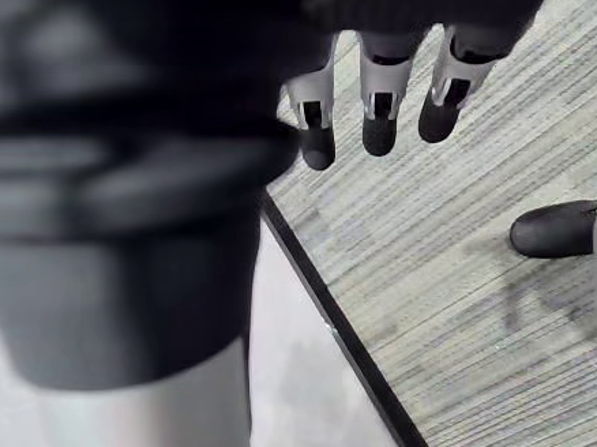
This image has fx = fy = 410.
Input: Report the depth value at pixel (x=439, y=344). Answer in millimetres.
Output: 614
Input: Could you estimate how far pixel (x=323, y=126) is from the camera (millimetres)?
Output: 150
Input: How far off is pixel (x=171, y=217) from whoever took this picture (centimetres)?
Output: 5.0
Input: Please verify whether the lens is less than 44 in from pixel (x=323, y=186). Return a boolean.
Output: True
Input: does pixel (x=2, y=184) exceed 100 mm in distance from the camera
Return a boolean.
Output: False
